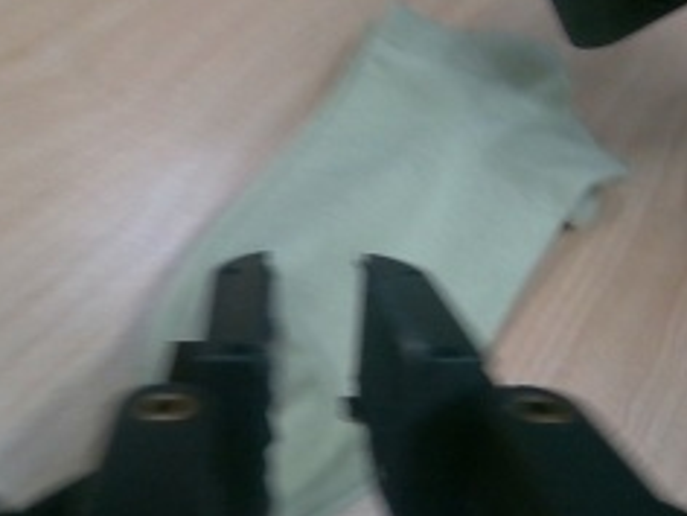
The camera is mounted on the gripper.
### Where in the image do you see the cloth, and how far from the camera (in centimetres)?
426,188, 21 cm

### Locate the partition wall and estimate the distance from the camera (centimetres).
not found

